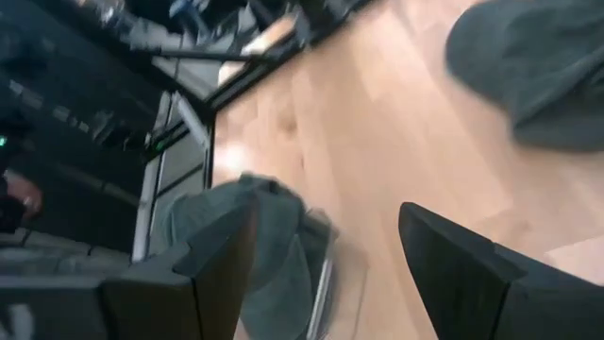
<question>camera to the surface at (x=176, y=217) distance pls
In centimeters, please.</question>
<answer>34.7 cm</answer>
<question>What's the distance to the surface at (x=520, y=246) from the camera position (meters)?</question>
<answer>0.296 m</answer>
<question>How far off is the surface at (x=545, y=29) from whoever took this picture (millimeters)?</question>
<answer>307 mm</answer>
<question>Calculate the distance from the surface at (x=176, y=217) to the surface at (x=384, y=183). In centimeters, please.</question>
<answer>26.7 cm</answer>
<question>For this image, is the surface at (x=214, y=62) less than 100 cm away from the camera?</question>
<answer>Yes</answer>
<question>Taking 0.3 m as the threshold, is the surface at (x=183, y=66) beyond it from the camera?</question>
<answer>Yes</answer>
